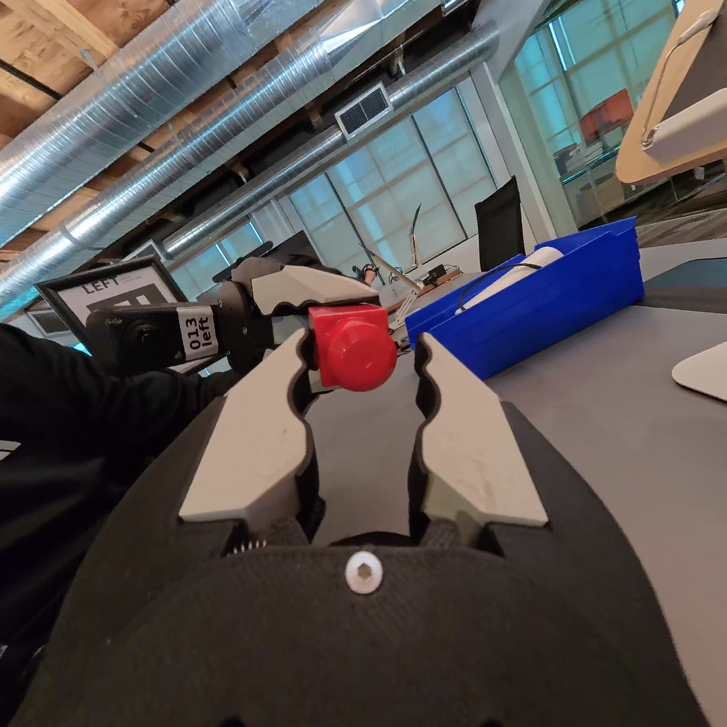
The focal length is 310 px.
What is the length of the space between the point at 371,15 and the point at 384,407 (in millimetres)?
3672

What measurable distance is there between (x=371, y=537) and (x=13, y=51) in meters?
3.853

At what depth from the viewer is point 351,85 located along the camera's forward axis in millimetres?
4079

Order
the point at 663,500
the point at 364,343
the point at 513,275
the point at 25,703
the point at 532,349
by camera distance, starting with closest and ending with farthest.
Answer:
the point at 25,703, the point at 364,343, the point at 663,500, the point at 532,349, the point at 513,275

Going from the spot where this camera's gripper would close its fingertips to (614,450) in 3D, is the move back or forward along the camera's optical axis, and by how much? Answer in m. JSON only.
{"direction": "forward", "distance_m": 0.065}

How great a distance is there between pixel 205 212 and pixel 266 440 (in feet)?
18.713

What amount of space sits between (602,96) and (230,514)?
615.8 cm

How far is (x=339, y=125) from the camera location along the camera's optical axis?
392.6 cm

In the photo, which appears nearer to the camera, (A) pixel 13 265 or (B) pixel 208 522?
(B) pixel 208 522

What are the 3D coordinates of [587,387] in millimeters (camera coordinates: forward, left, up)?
(295, -216, -23)

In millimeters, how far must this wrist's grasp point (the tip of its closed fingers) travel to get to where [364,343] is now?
40

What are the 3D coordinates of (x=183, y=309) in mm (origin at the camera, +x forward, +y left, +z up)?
(222, 131, 39)

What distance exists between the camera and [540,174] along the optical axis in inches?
171.59

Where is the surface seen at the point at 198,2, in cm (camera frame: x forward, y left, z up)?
(198.4, 107.3, 234.9)

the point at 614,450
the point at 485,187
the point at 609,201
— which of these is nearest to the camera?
the point at 614,450

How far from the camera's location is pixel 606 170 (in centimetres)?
405.8

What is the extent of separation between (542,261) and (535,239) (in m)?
5.182

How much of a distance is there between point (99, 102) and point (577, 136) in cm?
535.9

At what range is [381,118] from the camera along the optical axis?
3.927m

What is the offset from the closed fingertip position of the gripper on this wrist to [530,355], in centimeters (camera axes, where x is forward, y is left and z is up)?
(26.0, -22.5, -0.4)

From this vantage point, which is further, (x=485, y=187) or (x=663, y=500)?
(x=485, y=187)

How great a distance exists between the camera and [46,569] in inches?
10.25

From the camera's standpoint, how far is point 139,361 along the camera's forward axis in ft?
0.650

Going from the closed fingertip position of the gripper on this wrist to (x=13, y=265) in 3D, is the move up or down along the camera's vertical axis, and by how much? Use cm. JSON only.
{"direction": "up", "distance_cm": 102.1}

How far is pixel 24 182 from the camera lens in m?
2.355

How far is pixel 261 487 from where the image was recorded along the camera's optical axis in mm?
67
